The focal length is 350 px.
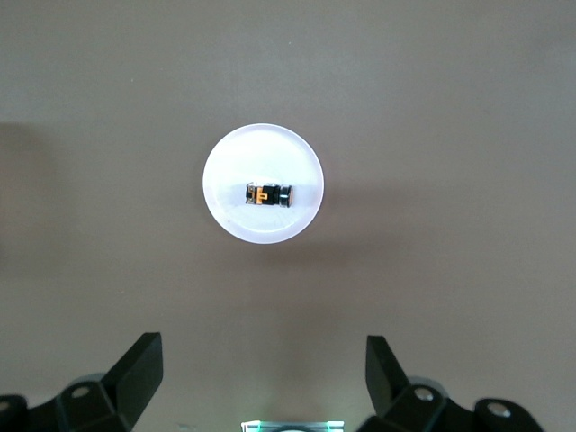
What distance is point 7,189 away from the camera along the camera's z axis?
56.3 cm

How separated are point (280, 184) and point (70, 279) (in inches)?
15.82

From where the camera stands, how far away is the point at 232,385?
0.64 meters

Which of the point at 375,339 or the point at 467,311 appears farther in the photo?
the point at 467,311

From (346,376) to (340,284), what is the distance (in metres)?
0.18

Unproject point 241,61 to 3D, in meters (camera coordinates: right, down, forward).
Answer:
(-0.070, -0.227, 0.505)

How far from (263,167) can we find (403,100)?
0.23 metres

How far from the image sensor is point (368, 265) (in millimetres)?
576

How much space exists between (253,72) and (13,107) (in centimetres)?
37.4

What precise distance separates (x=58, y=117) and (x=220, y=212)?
288 mm

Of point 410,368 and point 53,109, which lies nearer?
point 53,109

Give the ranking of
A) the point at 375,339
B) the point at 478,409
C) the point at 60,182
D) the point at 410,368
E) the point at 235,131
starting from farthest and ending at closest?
the point at 410,368 > the point at 60,182 > the point at 235,131 > the point at 375,339 > the point at 478,409

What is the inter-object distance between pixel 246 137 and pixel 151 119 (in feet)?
0.48

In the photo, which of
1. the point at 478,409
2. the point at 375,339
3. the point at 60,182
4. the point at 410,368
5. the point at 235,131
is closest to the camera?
the point at 478,409

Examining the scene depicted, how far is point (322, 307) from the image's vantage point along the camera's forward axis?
596 mm

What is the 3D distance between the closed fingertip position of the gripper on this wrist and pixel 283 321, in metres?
0.46

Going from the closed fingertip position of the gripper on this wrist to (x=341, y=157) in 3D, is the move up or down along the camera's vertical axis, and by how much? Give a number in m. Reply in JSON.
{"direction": "up", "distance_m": 0.153}

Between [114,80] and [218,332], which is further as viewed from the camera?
[218,332]

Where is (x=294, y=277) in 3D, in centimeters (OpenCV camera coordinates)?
(0.8, 10.1, 58.5)

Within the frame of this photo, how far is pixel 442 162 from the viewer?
20.95 inches

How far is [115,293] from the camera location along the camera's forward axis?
0.60m

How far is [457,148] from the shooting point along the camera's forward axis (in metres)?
0.53

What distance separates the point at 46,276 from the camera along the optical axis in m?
0.60

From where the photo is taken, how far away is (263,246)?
0.57 m

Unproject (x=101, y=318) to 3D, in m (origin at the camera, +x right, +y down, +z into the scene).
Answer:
(-0.337, 0.179, 0.616)

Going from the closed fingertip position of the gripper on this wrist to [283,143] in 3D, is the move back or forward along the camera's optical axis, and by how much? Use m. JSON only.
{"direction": "forward", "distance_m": 0.365}

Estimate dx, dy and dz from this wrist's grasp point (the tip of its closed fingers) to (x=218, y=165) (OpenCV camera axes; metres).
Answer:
(-0.099, -0.140, 0.372)
